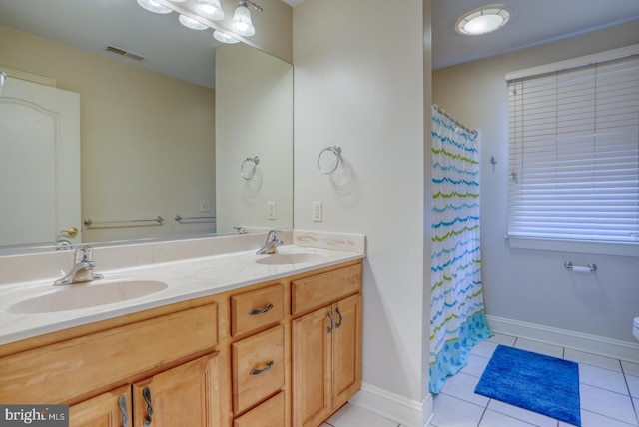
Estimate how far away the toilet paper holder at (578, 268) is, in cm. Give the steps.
Edge pixels: (563, 265), (597, 268)
True size: about 25.6 cm
Size in pixels = sqrt((597 - 563)^2 + (268 - 265)^2) = 34 px
Focal length: about 310 px
Depth = focal length * true size / size in pixels = 310 * 25.6 / 34 = 233.4 cm
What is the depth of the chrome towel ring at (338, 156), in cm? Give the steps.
Edge pixels: (329, 146), (329, 174)
True size: about 17.3 cm
Size in pixels = 174 - 146 = 28 px
Depth = focal length * true size / size in pixels = 310 * 17.3 / 28 = 191.5 cm
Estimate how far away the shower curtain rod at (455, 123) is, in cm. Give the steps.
Edge pixels: (432, 107), (478, 136)
True size: about 39.2 cm
Size in pixels = sqrt((478 - 432)^2 + (136 - 107)^2) = 54 px
Depth = focal length * true size / size in pixels = 310 * 39.2 / 54 = 225.0 cm
